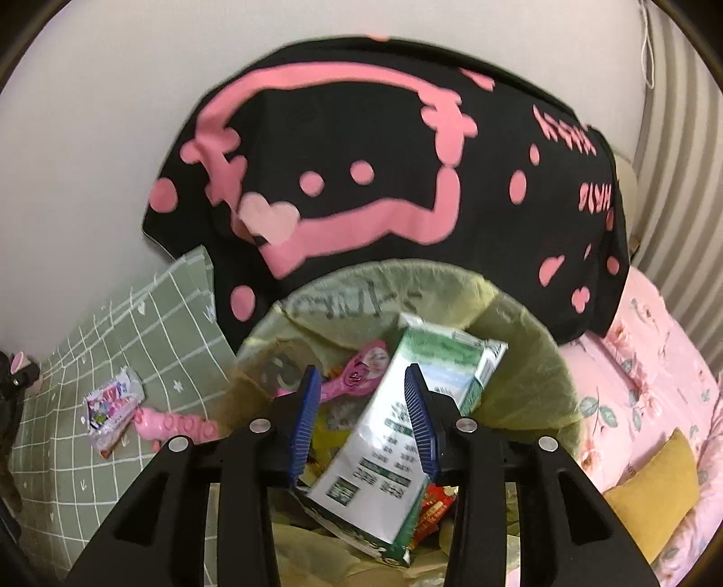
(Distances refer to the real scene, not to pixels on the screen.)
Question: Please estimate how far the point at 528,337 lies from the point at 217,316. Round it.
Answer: About 32 cm.

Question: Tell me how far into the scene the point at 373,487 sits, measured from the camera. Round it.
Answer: About 13 cm.

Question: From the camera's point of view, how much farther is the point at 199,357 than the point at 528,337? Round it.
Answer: About 9 cm.

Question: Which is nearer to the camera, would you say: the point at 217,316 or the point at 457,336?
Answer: The point at 457,336.

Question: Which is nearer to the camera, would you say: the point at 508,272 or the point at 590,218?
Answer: The point at 508,272.

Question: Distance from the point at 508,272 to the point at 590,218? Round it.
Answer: About 34 cm.

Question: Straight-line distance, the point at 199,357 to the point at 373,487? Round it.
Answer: About 22 cm.

